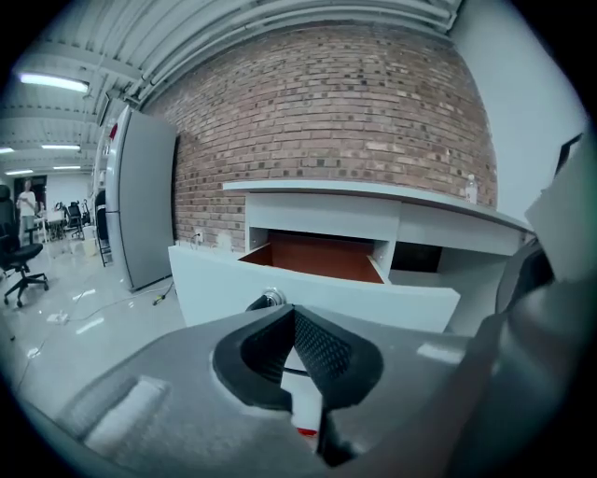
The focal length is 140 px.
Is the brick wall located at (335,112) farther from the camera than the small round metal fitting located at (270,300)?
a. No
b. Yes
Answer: b. Yes
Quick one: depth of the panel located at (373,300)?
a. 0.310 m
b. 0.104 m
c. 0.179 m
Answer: b. 0.104 m
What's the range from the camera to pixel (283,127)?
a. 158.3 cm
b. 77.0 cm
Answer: b. 77.0 cm
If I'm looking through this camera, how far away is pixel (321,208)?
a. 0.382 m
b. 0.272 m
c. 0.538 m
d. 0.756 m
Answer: b. 0.272 m
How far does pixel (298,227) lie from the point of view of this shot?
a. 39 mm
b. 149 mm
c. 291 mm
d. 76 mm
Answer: c. 291 mm
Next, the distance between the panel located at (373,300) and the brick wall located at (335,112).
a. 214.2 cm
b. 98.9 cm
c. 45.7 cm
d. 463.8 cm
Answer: b. 98.9 cm
